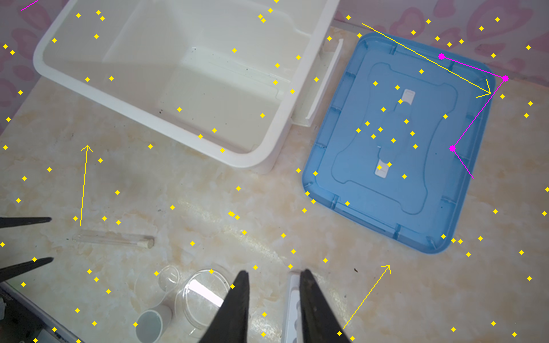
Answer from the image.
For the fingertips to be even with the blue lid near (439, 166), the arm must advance 22.6 centimetres.
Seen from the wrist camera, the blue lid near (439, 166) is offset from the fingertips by 28.3 centimetres right.
